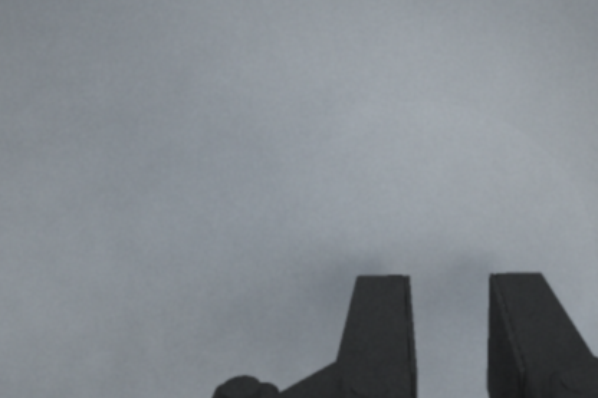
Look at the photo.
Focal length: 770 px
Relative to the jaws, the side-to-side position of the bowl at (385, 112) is 0.4 inches to the left.
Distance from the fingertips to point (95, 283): 2.5 inches.
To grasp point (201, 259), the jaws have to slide left.
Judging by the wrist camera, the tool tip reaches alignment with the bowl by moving up.
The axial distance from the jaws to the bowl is 0.8 inches.
